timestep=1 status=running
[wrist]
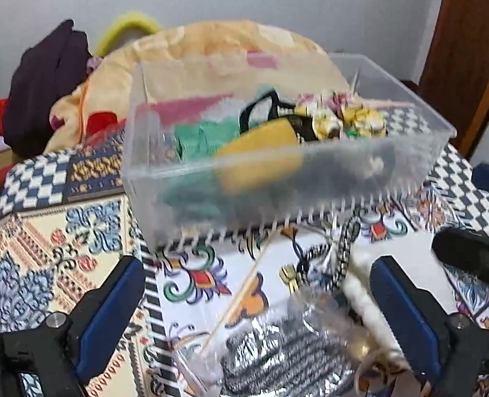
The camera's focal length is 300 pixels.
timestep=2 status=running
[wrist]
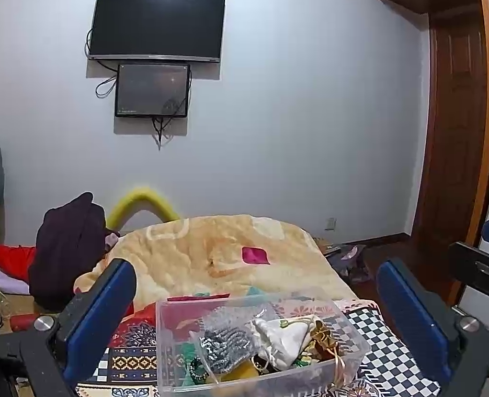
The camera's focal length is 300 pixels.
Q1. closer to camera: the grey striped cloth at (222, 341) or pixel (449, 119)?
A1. the grey striped cloth at (222, 341)

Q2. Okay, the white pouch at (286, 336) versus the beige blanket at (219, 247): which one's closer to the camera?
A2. The white pouch is the nearer one.

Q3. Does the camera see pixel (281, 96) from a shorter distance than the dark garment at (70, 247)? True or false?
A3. false

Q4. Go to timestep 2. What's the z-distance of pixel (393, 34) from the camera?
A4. The camera is 1830mm from pixel (393, 34).

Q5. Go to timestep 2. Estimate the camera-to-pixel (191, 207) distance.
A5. 1742mm or so.

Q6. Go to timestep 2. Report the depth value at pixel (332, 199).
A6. Approximately 2034mm.

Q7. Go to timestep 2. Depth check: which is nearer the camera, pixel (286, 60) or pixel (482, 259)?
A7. Pixel (482, 259) is closer to the camera.

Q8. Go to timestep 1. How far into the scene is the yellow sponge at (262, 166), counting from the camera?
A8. It's 170mm away.

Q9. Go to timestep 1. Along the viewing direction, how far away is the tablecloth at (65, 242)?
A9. The depth is 202mm.

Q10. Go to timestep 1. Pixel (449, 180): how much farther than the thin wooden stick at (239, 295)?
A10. Estimated 84mm.

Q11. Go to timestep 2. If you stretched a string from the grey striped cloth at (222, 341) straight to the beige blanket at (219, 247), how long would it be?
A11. I get 616mm.

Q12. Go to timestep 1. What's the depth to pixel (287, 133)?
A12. 210mm or so.

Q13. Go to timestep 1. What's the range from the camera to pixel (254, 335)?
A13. I'd estimate 141mm.

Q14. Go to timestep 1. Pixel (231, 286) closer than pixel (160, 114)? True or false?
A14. true

